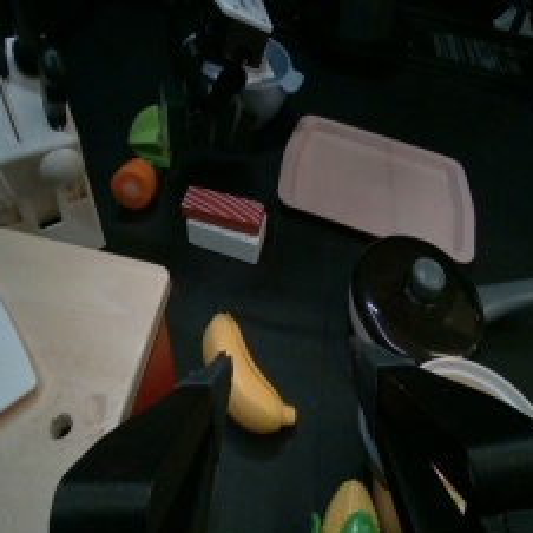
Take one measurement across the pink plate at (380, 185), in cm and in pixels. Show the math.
Real span: about 24.2 cm
Edges: (285, 156), (474, 215)
Span in the image = sqrt((474 - 285)^2 + (215 - 156)^2) = 198 px
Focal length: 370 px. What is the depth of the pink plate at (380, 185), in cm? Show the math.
Depth = focal length * real span / span in the image = 370 * 24.2 / 198 = 45.2 cm
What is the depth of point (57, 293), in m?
0.203
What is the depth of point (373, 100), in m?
0.582
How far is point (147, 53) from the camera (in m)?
0.571
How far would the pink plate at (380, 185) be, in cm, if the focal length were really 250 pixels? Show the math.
Depth = focal length * real span / span in the image = 250 * 24.2 / 198 = 30.6 cm
